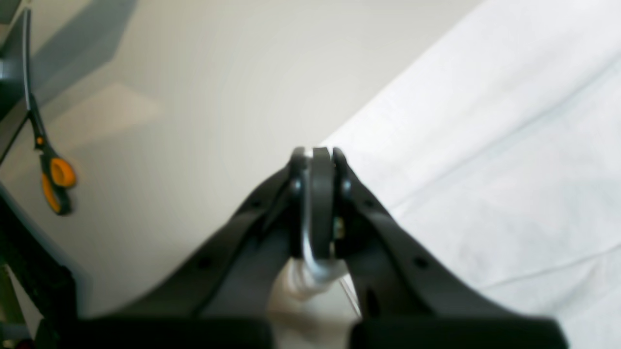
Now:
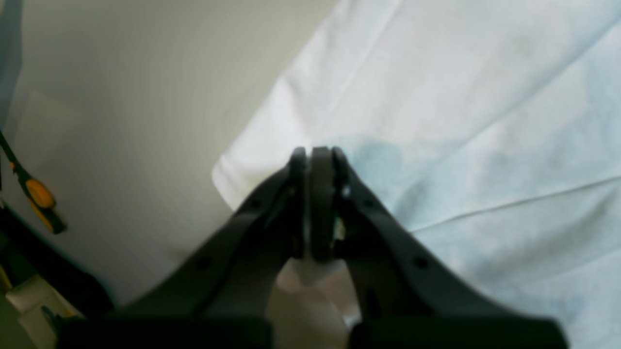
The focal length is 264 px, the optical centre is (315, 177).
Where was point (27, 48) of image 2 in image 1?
[129, 53]
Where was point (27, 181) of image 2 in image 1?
[54, 158]
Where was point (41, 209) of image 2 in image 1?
[57, 188]
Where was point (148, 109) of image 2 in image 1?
[229, 117]
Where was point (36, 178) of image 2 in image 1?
[64, 158]
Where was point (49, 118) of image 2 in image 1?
[117, 109]
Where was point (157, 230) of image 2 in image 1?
[181, 222]
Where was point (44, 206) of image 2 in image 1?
[63, 184]
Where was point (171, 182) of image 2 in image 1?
[221, 178]
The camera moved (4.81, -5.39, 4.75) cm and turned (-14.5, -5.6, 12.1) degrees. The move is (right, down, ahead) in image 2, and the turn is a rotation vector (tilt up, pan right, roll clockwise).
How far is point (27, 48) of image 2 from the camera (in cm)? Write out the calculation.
In image 1: (129, 53)
Lens distortion: too large to triangulate
Depth by eye ≈ 24.6 cm
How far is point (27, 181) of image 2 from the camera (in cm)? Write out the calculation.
In image 1: (54, 158)
Lens distortion: too large to triangulate
Depth by eye ≈ 35.4 cm
